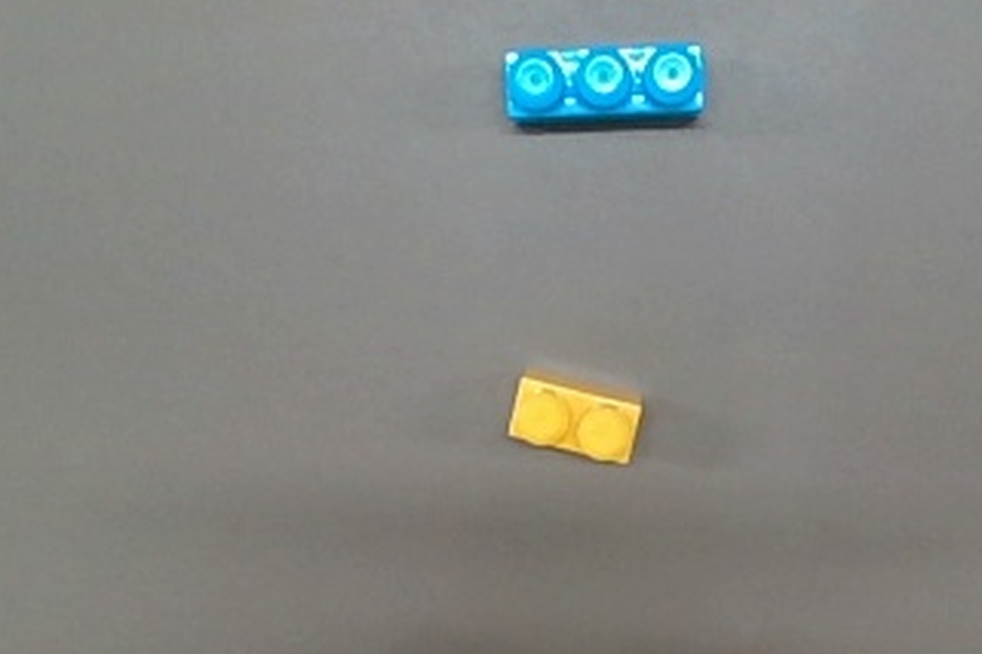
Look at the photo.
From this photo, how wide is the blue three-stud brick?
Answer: Close to 3.5 cm.
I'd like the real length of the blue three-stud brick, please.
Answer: close to 9.2 cm
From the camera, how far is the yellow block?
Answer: I'd estimate 59.7 cm.
